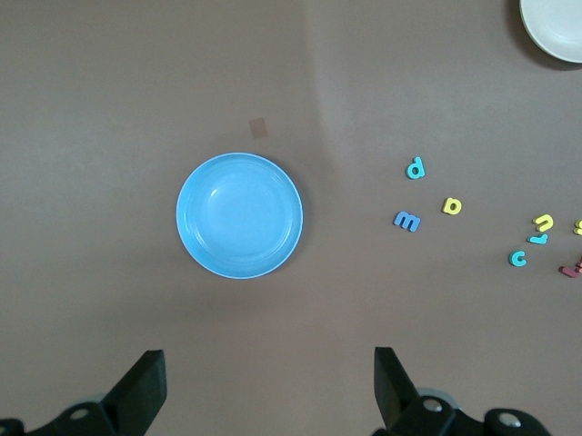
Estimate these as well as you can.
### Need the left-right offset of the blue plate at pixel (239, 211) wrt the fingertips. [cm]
7.7 centimetres to the left.

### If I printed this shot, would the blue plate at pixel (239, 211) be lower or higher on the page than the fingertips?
Higher.

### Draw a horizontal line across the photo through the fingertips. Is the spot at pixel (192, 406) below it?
Yes.

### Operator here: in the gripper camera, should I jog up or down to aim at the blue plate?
Up.

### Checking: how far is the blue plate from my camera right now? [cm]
Roughly 56.5 centimetres.

